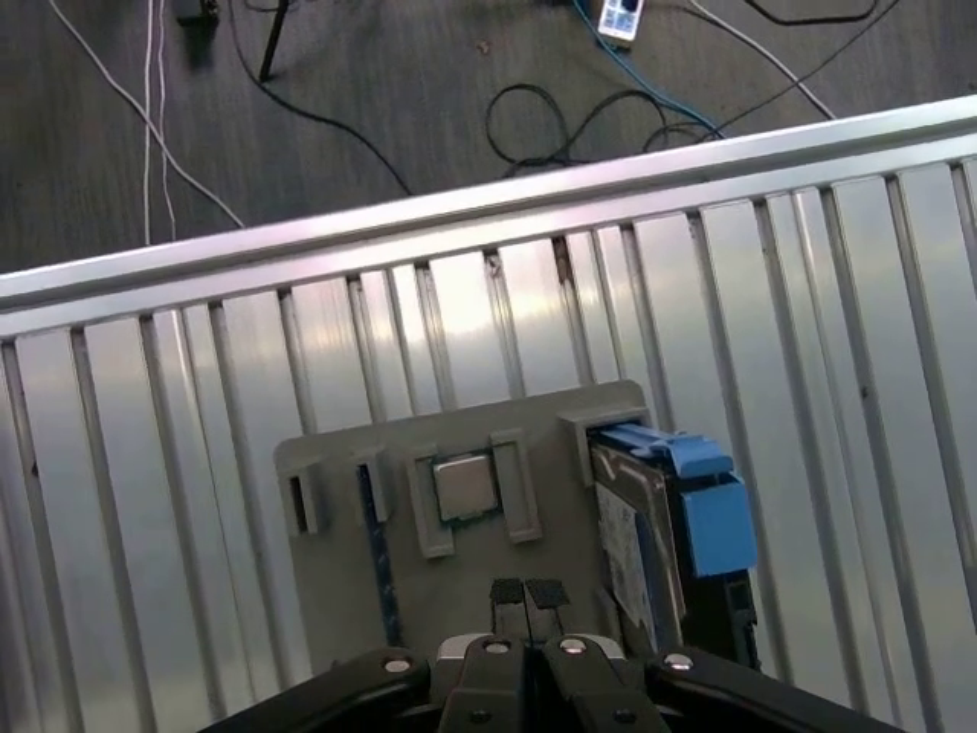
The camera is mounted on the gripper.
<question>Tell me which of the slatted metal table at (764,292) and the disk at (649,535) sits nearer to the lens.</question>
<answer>the disk</answer>
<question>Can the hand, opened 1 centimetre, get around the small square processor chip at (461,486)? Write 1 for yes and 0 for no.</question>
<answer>0</answer>
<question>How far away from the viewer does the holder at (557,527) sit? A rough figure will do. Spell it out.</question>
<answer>thirty-three centimetres</answer>
